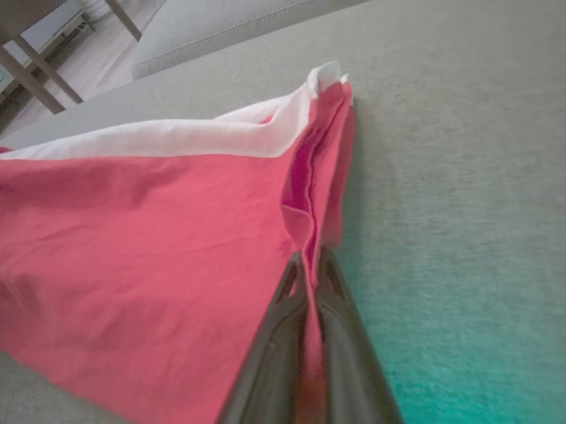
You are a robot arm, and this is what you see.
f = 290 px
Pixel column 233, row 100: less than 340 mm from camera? Yes.
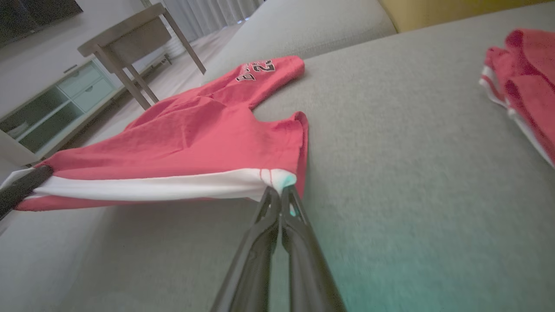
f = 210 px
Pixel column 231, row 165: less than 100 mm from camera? No.
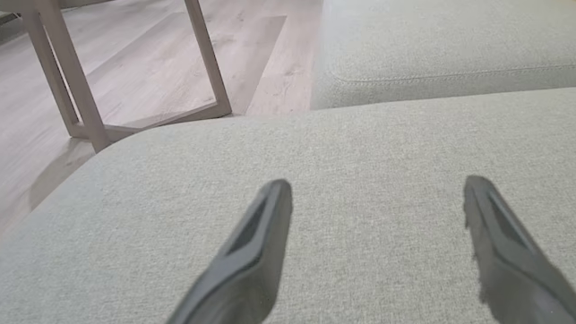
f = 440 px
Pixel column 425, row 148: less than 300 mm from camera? No.
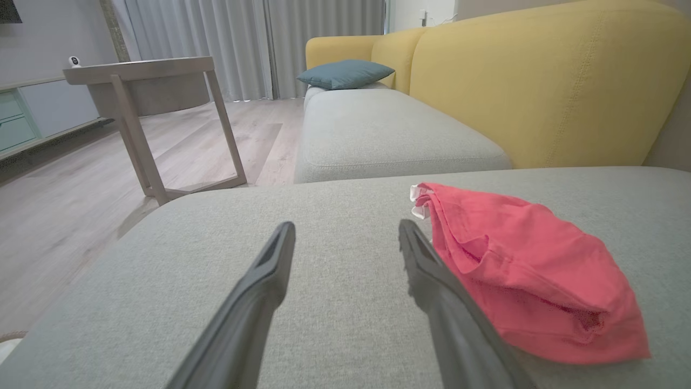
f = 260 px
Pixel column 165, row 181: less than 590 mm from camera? No.
